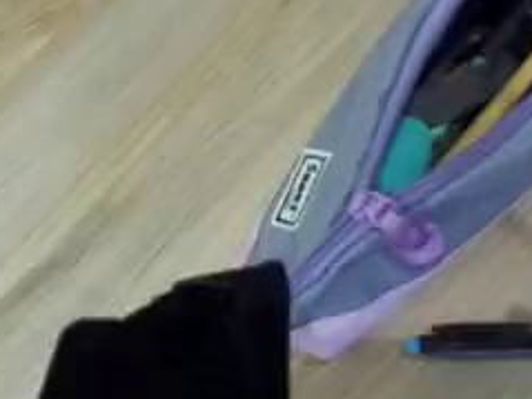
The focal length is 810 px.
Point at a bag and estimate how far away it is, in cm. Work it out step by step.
Position in the image: (375, 215)
Edges: (357, 74), (512, 201)
Apparent size = √((512 - 357)² + (201 - 74)²) = 200 px
True size ≈ 8.6 cm
Depth = focal length × true size / apparent size = 810 × 8.6 / 200 = 34.8 cm
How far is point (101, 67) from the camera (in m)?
0.452
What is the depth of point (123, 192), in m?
0.436
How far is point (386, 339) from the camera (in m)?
0.406
